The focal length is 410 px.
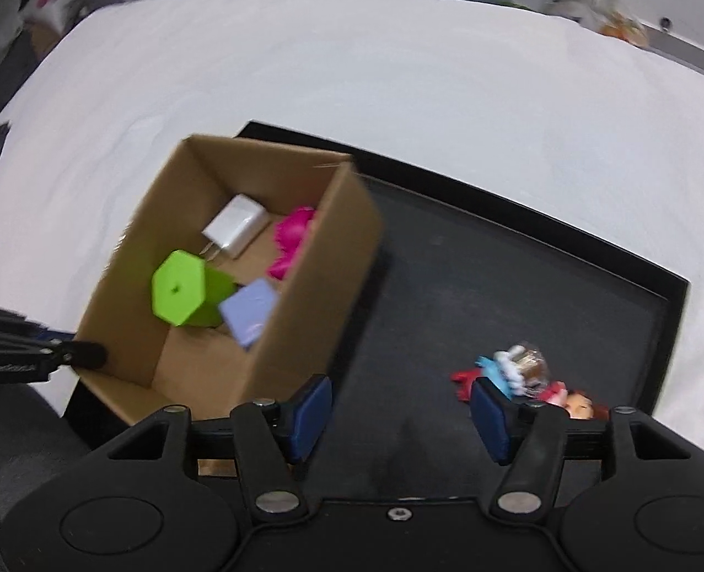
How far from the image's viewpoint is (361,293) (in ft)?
1.01

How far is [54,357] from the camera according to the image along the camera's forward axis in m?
0.22

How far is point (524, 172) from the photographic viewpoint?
0.33 meters

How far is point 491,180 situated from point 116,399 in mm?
338

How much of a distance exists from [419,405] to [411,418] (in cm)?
1.0

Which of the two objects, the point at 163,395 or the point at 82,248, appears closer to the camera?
the point at 163,395

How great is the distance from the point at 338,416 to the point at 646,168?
0.35 metres

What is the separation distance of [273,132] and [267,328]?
23.6cm

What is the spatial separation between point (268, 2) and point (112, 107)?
0.32 metres

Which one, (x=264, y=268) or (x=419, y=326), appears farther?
(x=264, y=268)

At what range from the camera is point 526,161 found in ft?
1.09

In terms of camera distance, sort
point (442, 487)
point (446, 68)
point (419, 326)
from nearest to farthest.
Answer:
point (442, 487), point (419, 326), point (446, 68)

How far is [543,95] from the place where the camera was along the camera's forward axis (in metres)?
0.36

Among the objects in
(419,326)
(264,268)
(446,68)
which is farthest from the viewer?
(446,68)

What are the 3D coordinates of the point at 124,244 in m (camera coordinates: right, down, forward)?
(-0.171, -0.031, 0.274)

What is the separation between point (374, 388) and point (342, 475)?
0.07m

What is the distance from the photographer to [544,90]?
364 millimetres

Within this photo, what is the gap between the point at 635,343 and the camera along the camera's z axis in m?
0.24

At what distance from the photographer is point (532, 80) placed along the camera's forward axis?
37.5cm

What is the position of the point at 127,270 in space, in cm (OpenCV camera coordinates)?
(-17.3, -1.2, 28.3)

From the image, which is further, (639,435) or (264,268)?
(264,268)

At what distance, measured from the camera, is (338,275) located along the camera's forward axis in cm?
25.4

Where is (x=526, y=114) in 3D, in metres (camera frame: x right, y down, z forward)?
(0.169, -0.171, 0.356)
